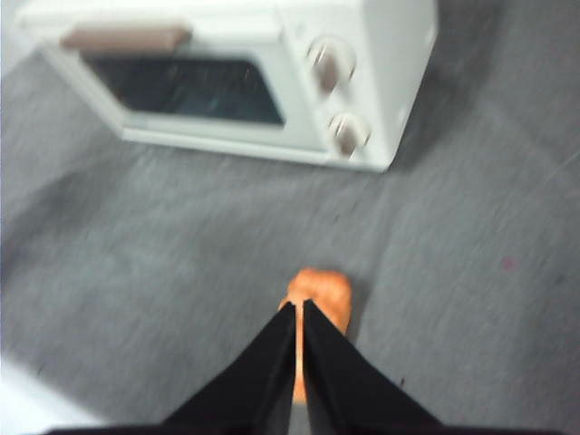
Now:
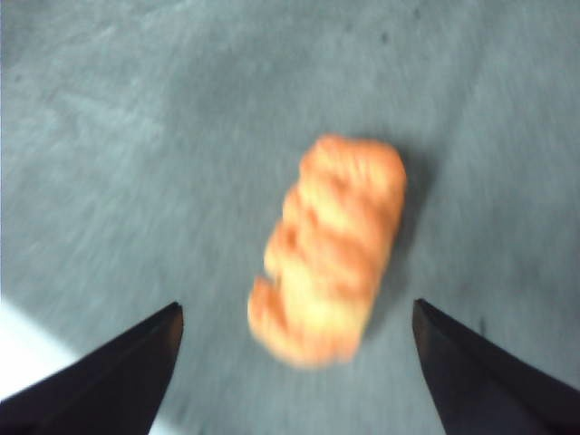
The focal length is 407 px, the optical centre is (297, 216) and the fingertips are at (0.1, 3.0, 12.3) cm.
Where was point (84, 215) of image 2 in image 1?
[132, 324]
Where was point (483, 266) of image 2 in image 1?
[400, 346]
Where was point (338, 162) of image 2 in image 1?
[311, 283]
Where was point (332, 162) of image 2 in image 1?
[308, 283]
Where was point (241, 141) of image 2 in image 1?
[248, 275]
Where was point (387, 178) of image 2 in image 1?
[340, 291]
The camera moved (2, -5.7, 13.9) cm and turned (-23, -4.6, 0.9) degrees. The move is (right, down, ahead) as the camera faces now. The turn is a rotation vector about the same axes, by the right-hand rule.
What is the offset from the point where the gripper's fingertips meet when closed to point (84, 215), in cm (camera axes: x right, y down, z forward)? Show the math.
Same point in image 1: (132, 324)
Lens distortion: small
With the camera's turn undone = (132, 324) rotated by (23, 4.6, -0.9) degrees = (173, 159)
Disparity in x = 173 - 84 = 89 px
Pixels from centre = 173 - 297 = -124 px
Depth = (focal length × move right - pixels from centre × move ahead) / disparity = (407 × 2 - (-124) × 13.9) / 89 = (814 - (-1723.6)) / 89 = 2537.6 / 89 = 28.5 cm
Right of the camera ≈ -14.8 cm
Down from the camera ≈ -0.1 cm
From the fingertips = (right, down, depth) - fingertips = (-14.8, -0.1, 28.5) - (0.1, 3.0, 12.3) = (-14.9, -3.1, 16.2) cm
Between the fingers? no
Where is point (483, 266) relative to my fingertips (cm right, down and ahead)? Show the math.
Same point in image 1: (400, 346)
Lens distortion: small
With the camera's turn undone = (400, 346) rotated by (23, 4.6, -0.9) degrees = (431, 177)
Disparity in y = 177 - 266 = -89 px
Pixels from centre = 177 - 216 = -39 px
Depth = (focal length × move down - pixels from centre × move ahead) / disparity = (407 × (-5.7) - (-39) × 13.9) / (-89) = (-2319.9 - (-542.1)) / (-89) = -1777.8 / (-89) = 20.0 cm
Right of the camera = (x - centre x) × depth / focal length = (483 - 297) × 20.0 / 407 = 9.1 cm
Down from the camera = (y - centre y) × depth / focal length = (266 - 216) × 20.0 / 407 = 2.5 cm
From the fingertips = (right, down, depth) - fingertips = (9.1, 2.5, 20.0) - (0.1, 3.0, 12.3) = (9.0, -0.5, 7.7) cm
Between the fingers? no
